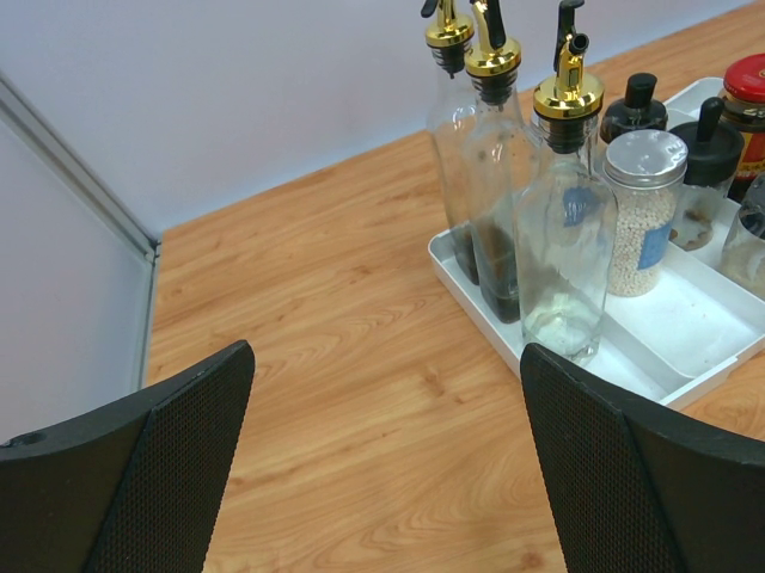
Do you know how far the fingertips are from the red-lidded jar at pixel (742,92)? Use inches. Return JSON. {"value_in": 17.0}
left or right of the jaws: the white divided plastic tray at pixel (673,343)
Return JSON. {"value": "right"}
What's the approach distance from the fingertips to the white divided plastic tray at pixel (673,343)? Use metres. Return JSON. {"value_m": 0.151}
